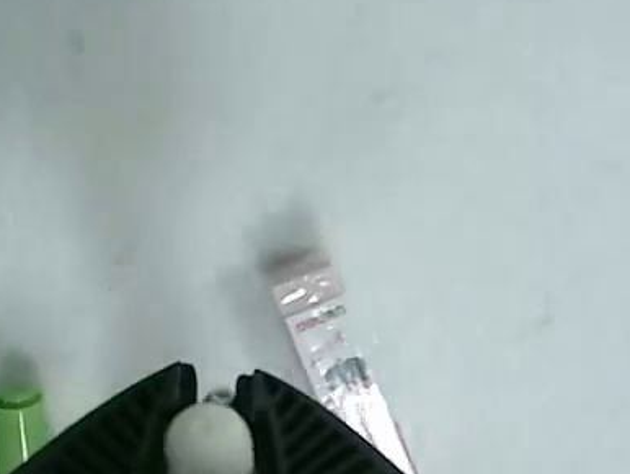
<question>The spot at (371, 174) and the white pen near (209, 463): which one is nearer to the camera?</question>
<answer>Going with the white pen near (209, 463).</answer>
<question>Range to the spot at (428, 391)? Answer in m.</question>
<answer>About 0.184m from the camera.</answer>
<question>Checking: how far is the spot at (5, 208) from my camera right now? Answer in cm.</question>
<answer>16.1cm or so.</answer>
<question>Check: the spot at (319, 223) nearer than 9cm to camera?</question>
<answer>no</answer>
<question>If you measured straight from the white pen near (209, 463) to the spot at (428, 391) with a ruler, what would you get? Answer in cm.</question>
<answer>That's roughly 8.5cm.</answer>
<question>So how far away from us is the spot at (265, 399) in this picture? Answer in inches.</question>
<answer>It's roughly 4.8in from the lens.</answer>
